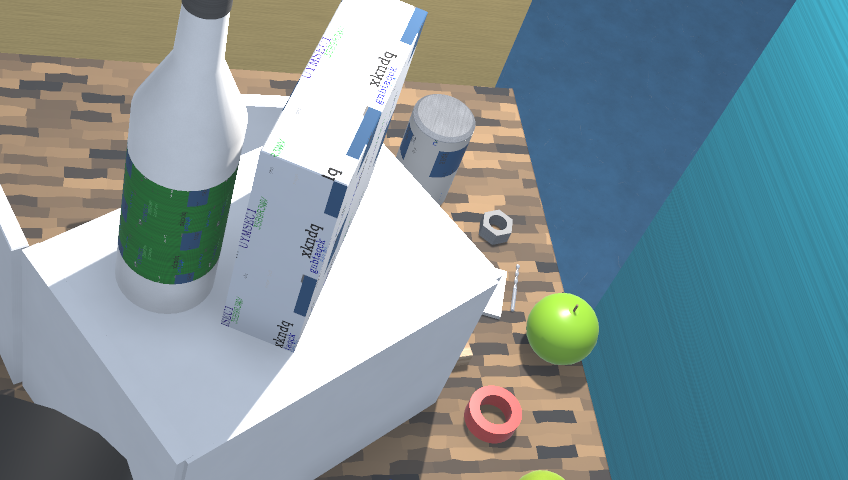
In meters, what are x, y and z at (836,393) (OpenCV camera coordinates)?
(0.452, 0.168, 1.341)

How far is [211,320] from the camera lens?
93.2cm

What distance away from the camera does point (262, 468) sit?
0.978m

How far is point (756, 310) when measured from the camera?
149.9cm

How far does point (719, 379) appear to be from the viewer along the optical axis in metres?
1.578

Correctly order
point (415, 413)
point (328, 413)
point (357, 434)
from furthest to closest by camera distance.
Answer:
point (415, 413) > point (357, 434) > point (328, 413)

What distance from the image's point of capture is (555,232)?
244.9cm

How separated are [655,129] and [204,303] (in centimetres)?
191.5

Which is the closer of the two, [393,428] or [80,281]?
[80,281]

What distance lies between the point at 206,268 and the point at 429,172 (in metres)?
0.411

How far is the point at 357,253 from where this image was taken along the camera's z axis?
1.005 meters

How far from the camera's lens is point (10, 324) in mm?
1011

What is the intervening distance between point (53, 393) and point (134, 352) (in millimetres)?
161

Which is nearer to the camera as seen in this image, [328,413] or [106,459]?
[106,459]

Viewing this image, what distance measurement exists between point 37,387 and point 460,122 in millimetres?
484

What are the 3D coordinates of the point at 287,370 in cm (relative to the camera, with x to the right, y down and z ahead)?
(-10.3, 9.8, 92.2)

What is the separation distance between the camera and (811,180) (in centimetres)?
139.8
